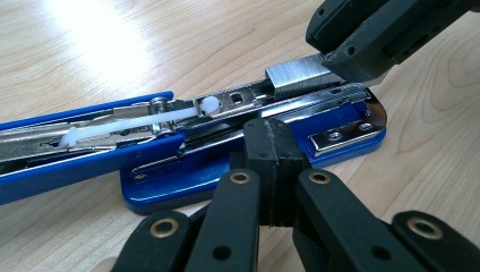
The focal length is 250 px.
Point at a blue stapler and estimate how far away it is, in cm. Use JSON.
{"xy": [169, 154], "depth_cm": 9.8}
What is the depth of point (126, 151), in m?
0.09
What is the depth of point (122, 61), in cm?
16.1
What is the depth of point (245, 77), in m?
0.16
